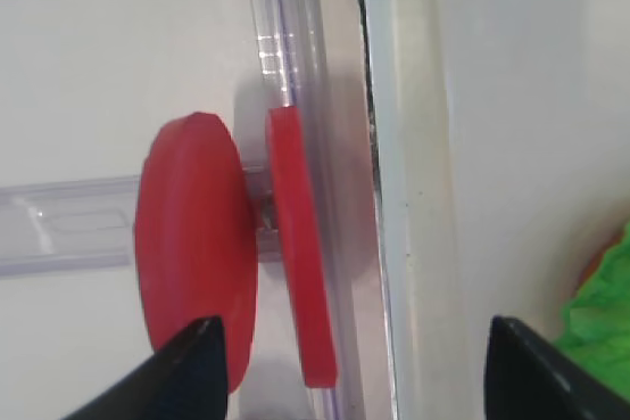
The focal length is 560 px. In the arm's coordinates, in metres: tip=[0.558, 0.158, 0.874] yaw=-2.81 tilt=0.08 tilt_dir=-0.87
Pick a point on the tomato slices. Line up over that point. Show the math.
Tomato slices: pixel (198, 271)
Where the gripper would land: (360, 215)
Gap right in the picture: about -0.040 m
Gap up in the picture: about 0.007 m (as if seen from straight overhead; perspective puts the point's pixel below the landing spot)
Picture right, in the arm's axes = (cos(yaw), sin(yaw)) = (cos(-2.81), sin(-2.81)) = (-0.946, -0.326)
Picture up, in the arm's axes = (-sin(yaw), cos(yaw)) = (0.326, -0.946)
Move = gap right * picture right + gap up * picture up = -0.040 * (-0.946, -0.326) + 0.007 * (0.326, -0.946) = (0.040, 0.006) m
Goal = tip + move = (0.558, 0.158) + (0.040, 0.006) = (0.598, 0.164) m
Length of the move = sqrt(0.040^2 + 0.006^2) = 0.040 m
Already lined up (within 0.02 m)? 0.040 >= 0.02, so no
